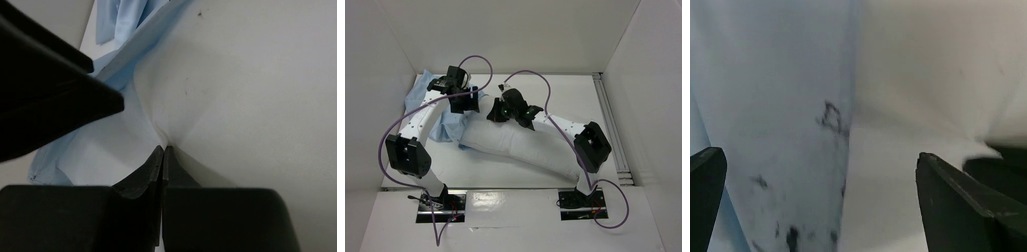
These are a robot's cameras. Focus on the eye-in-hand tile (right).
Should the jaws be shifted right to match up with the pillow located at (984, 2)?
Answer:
yes
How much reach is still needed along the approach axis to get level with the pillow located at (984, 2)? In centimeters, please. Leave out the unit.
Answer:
6.3
